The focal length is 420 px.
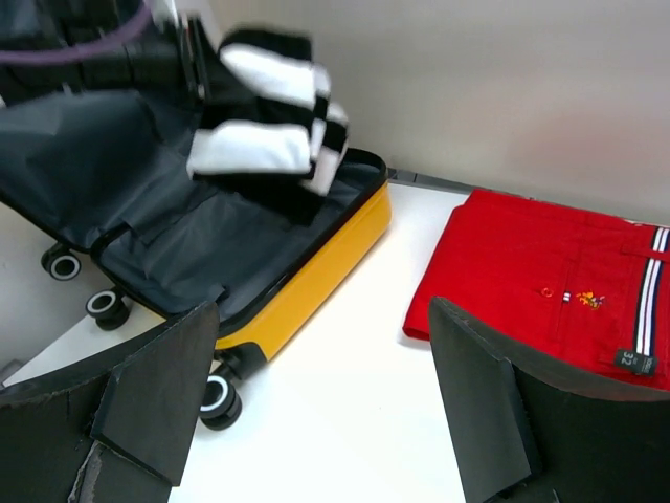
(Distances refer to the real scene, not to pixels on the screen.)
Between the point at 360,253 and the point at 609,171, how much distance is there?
393 millimetres

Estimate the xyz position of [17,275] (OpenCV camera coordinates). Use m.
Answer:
(-0.581, 0.037, 0.742)

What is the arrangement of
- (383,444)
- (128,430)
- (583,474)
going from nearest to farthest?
(583,474) < (128,430) < (383,444)

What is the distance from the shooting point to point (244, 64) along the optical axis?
0.513 metres

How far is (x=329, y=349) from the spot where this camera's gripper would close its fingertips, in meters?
0.429

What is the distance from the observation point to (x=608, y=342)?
0.439 metres

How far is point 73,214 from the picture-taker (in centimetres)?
72.4

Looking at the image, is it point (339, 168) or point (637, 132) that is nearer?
point (637, 132)

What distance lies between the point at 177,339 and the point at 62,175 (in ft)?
2.336

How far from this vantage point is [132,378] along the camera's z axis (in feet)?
0.288

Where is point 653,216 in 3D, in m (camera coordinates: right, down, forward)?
(0.476, -0.057, 0.615)

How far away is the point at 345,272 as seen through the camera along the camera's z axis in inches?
25.19

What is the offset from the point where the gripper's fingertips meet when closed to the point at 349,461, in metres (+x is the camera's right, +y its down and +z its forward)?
(0.018, 0.204, 0.294)

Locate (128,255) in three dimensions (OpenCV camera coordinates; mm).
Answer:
(-376, 1, 741)

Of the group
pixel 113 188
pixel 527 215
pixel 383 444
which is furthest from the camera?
pixel 113 188

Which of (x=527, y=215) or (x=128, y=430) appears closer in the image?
(x=128, y=430)

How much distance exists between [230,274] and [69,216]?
30.1cm

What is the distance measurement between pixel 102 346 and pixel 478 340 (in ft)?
2.403

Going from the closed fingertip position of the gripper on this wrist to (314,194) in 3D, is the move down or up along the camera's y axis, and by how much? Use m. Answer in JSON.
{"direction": "up", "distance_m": 0.095}

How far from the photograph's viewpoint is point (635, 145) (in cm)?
56.8

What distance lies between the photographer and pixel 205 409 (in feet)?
1.587

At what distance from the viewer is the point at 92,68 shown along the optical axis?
0.422 metres

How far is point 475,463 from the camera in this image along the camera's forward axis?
0.101 m

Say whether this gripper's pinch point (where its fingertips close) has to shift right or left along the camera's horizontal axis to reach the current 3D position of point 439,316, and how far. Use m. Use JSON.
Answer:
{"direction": "right", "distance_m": 0.039}

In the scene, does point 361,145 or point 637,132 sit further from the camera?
point 361,145

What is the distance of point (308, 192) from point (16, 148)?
0.467 m

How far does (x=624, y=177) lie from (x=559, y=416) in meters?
0.684
